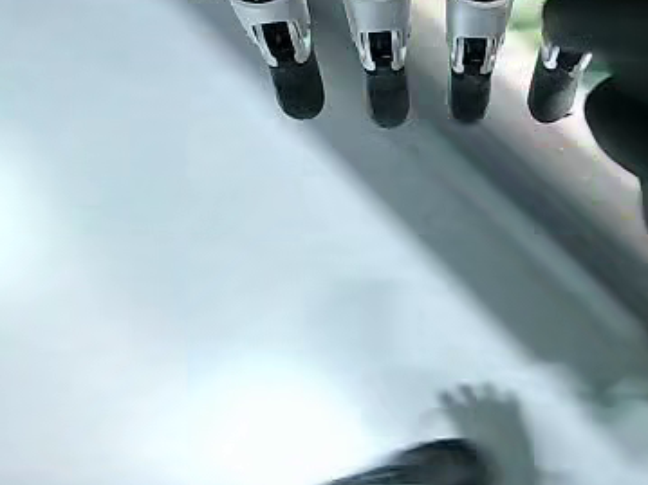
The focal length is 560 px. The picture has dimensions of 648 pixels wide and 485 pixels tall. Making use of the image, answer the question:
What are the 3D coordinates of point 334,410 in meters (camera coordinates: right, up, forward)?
(0.014, -0.193, 0.661)

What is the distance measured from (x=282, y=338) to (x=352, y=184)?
218 millimetres

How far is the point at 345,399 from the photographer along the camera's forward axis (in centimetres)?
66.4

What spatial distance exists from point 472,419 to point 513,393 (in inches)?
2.27

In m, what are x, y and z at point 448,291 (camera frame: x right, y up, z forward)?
(0.154, -0.062, 0.691)

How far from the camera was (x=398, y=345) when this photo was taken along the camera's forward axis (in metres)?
0.677

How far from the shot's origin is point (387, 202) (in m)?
0.744

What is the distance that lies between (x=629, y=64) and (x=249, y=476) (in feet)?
2.182

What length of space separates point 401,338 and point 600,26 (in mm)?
642

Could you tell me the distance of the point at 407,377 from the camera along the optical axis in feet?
2.175

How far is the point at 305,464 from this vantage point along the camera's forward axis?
646mm

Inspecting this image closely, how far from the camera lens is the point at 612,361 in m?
0.637

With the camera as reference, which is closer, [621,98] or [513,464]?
[621,98]

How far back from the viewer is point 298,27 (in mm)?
152

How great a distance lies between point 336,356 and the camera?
68.2cm

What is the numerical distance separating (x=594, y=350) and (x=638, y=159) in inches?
26.31

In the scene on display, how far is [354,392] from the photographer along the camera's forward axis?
665 millimetres

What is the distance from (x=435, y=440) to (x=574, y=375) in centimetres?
18.3

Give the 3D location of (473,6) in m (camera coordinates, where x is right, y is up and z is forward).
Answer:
(0.038, 0.060, 0.139)

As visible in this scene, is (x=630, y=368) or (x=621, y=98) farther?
(x=630, y=368)
